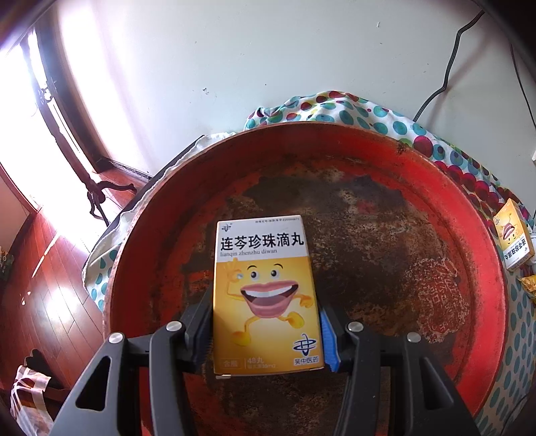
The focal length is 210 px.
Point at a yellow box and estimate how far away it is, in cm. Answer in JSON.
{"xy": [267, 324], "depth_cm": 8.8}
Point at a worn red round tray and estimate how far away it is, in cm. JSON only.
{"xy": [401, 249], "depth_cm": 15.0}
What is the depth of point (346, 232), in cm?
16.2
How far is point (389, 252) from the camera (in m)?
0.15
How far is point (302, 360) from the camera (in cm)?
7.8
